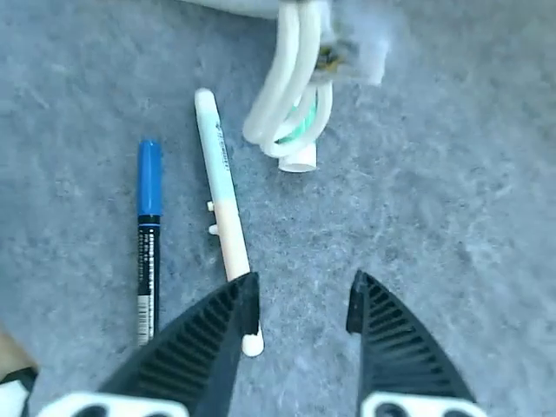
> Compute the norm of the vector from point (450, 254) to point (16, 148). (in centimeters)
24.3 cm
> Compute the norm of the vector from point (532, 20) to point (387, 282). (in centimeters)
17.8 cm
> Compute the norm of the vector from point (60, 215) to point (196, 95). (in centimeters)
9.7 cm
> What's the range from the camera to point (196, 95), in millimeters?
213 mm
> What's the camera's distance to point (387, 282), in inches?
8.1 in
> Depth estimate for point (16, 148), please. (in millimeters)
216 mm
